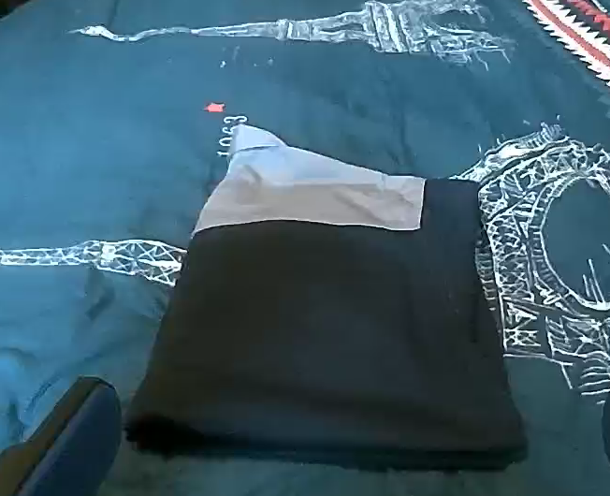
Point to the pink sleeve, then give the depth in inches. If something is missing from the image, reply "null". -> null
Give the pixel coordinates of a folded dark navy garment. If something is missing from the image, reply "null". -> (332, 334)
